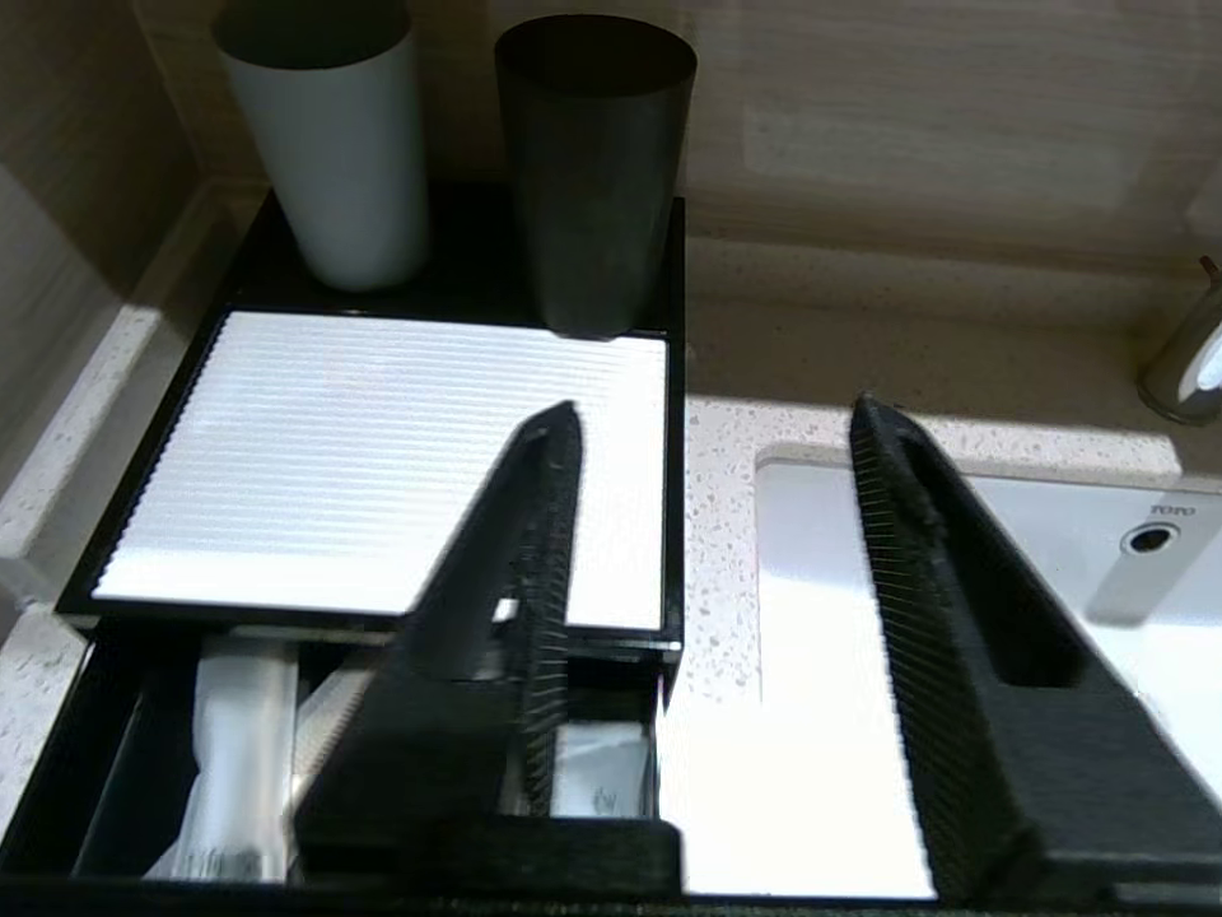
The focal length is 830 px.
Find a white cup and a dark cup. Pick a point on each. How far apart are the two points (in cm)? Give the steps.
White cup: pixel (331, 142), depth ≈ 31.9 cm
Dark cup: pixel (592, 167), depth ≈ 31.0 cm
Gap across the image ≈ 10.3 cm
Depth gap = 31.9 − 31.0 = 0.9 cm
Distance = √(gap across the image² + depth gap²) = √(10.3² + 0.9²) = 10.3 cm
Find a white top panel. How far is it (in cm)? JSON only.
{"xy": [382, 473], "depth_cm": 32.5}
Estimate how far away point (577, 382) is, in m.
0.362
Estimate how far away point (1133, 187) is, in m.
0.449
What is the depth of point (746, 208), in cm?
47.4
